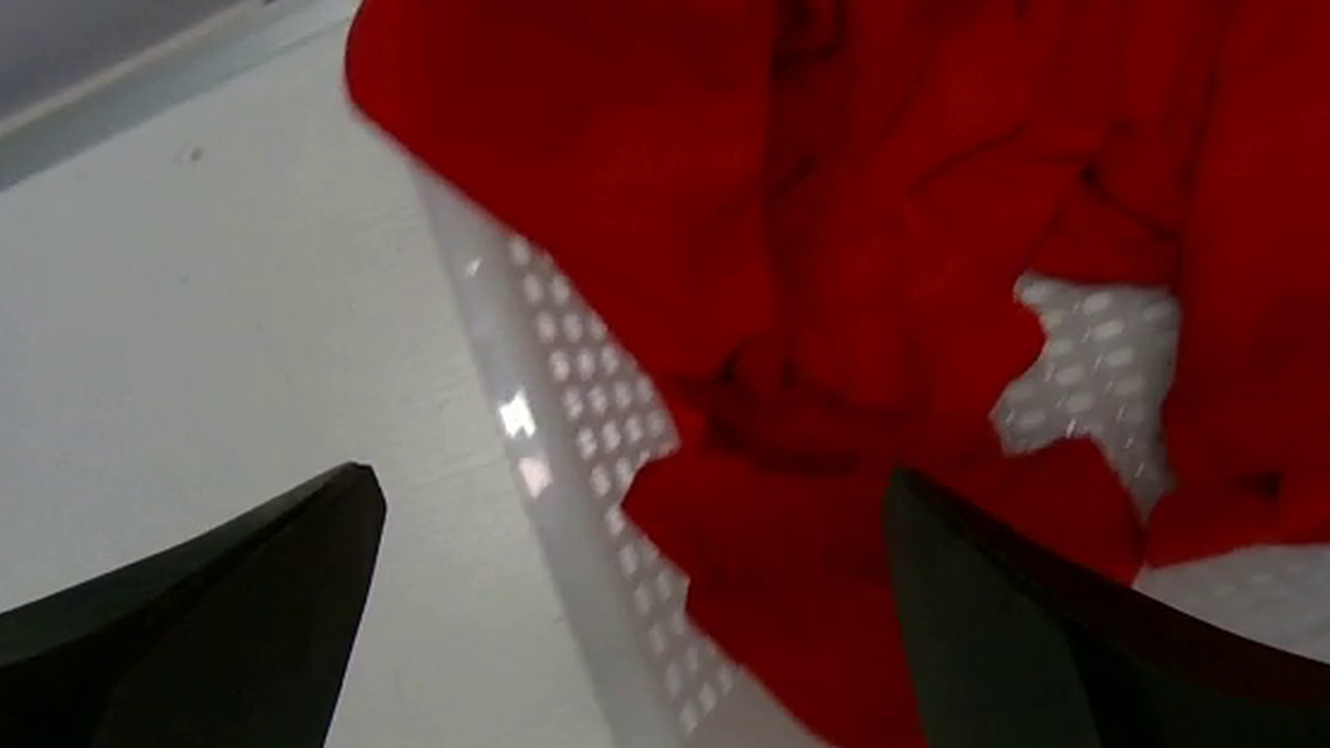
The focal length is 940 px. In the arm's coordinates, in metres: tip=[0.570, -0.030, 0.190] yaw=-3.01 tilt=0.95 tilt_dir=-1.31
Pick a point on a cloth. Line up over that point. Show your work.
Cloth: pixel (808, 70)
Where the gripper would land: (707, 471)
Offset right in the image ≈ 0.025 m
Offset up in the image ≈ 0.113 m
Image right, in the arm's axes = (cos(yaw), sin(yaw)) = (cos(-3.01), sin(-3.01)) = (-0.991, -0.131)
Image up, in the arm's axes = (-sin(yaw), cos(yaw)) = (0.131, -0.991)
Move = offset right · image right + offset up · image up = 0.025 · (-0.991, -0.131) + 0.113 · (0.131, -0.991) = (-0.010, -0.115) m
New position = tip + move = (0.570, -0.030) + (-0.010, -0.115) = (0.560, -0.145) m
Distance to move = √((-0.010)² + (-0.115)²) = 0.115 m
Lined up to begin with (within 0.02 m)? 0.115 ≥ 0.02, so no
